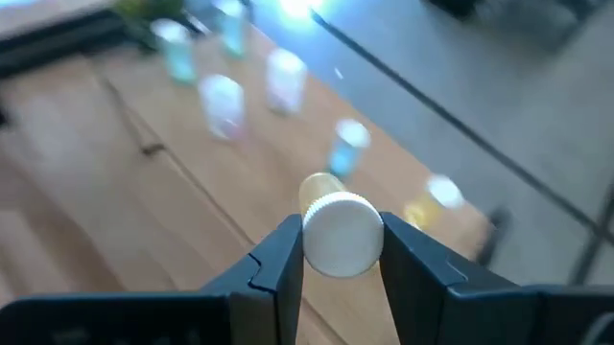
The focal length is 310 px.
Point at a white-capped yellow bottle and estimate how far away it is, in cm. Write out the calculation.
Position in the image: (338, 228)
Endpoints: (302, 228), (381, 220)
Size in the image = √((381 − 302)² + (228 − 220)²) = 79 px
True size ≈ 2.5 cm
Distance = focal length × true size ÷ size in the image = 310 × 2.5 ÷ 79 = 9.8 cm
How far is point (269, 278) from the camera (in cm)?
6.3
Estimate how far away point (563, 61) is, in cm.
231.5
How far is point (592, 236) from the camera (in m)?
1.562
